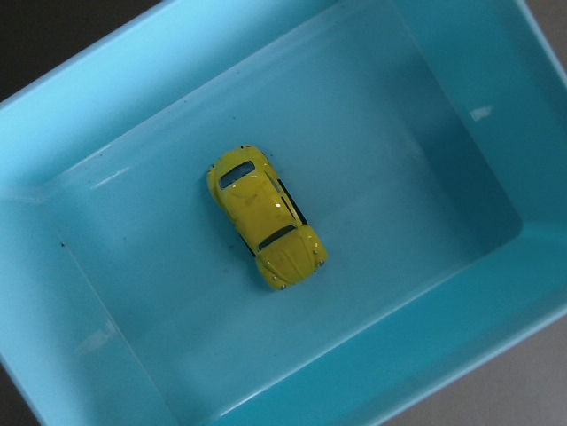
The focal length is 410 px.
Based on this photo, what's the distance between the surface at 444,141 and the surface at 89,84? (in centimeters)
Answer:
24.7 cm
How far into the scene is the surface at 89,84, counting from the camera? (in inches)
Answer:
8.9 in
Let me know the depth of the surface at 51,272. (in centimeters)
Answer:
28.7 cm
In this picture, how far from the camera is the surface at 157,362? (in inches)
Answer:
12.7 in
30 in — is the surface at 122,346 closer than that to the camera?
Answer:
yes
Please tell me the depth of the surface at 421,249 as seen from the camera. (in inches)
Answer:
12.5 in
